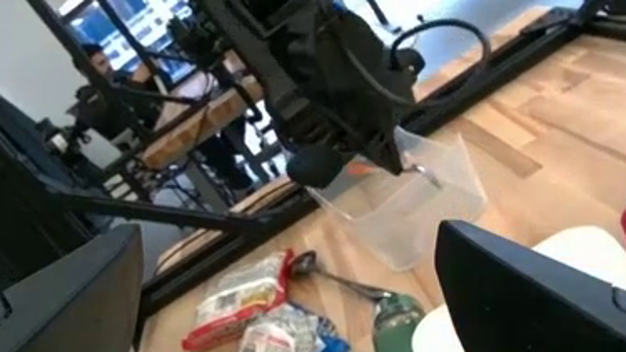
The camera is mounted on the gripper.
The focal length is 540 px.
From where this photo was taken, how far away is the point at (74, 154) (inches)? about 69.0 inches
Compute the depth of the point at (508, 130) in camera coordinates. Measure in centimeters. about 66.0 centimeters
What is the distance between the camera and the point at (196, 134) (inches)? about 69.3 inches
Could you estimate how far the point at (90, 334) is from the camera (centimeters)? about 7.7 centimeters
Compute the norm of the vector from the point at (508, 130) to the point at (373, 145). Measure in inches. about 7.6 inches
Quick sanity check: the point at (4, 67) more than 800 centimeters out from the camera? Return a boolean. false
